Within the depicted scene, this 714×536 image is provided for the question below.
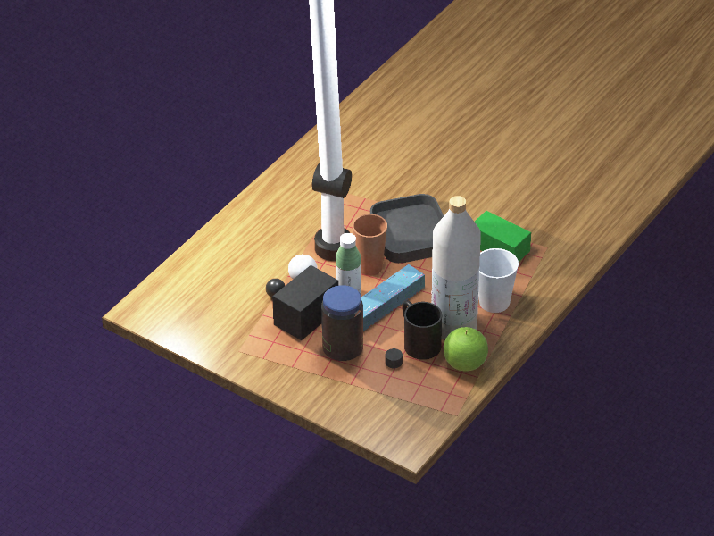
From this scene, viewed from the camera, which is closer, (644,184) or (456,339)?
(456,339)

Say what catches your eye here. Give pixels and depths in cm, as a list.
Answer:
- bottle [348, 262]: 437.6 cm
- block [502, 235]: 451.5 cm

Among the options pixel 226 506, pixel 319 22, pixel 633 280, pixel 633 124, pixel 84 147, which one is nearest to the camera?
pixel 319 22

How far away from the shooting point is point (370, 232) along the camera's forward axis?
4500 mm

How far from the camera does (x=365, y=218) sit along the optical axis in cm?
447.8

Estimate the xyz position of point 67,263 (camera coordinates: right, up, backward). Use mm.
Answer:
(-725, 12, -5785)

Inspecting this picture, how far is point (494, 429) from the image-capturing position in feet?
17.56

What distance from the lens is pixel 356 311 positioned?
426.0cm

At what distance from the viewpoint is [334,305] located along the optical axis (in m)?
4.25

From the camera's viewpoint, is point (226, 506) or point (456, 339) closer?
point (456, 339)

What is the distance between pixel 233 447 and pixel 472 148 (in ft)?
3.25

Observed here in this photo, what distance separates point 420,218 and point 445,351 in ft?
1.41

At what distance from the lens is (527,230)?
452.4 cm

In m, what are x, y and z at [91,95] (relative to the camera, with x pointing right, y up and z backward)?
(-0.723, 0.470, -6.286)

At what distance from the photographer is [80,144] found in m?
6.13

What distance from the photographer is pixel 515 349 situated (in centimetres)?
435.5

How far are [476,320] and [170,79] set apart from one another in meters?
2.18

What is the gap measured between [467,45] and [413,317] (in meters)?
0.93
